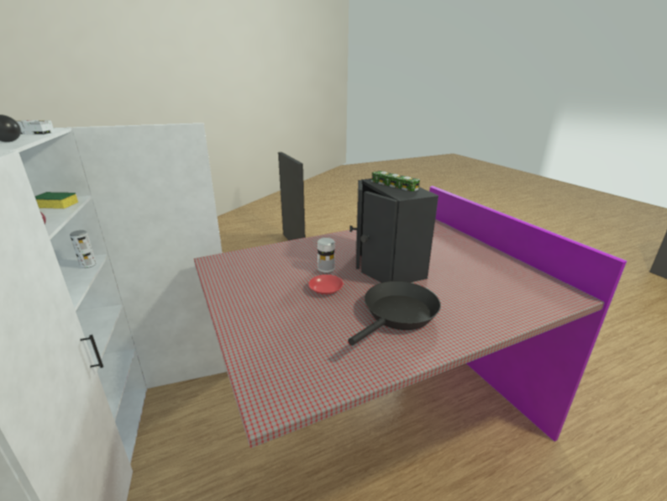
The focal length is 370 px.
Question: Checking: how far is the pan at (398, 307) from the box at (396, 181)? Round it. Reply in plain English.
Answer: ~0.4 meters

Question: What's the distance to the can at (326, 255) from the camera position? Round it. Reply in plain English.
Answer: Depth: 1.4 meters.

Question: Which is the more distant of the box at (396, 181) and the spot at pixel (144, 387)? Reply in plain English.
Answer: The spot at pixel (144, 387) is further away.

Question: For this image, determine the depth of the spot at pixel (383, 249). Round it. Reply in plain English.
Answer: Its depth is about 1.3 meters.

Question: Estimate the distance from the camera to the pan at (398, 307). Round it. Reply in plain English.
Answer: Roughly 1.2 meters from the viewpoint.

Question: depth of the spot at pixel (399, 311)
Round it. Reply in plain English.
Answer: Around 1.2 meters.

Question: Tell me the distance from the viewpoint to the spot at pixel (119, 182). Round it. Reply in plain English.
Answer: About 1.4 meters.

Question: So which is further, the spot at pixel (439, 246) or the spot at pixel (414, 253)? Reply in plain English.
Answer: The spot at pixel (439, 246) is the farther one.

